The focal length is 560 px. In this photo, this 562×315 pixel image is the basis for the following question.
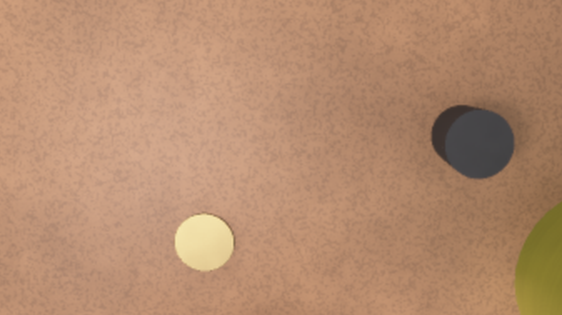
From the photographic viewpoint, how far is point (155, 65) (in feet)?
0.72

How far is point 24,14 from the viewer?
22.2 centimetres

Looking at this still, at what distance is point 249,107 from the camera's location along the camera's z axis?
21.8cm

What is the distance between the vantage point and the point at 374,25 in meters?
0.21

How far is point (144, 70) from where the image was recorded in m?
0.22

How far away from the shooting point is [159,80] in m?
0.22

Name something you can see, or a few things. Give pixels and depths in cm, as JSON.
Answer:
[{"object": "cap", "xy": [472, 140], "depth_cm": 18.2}, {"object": "coin", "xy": [204, 242], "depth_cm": 22.6}]

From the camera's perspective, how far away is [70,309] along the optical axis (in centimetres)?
23.8
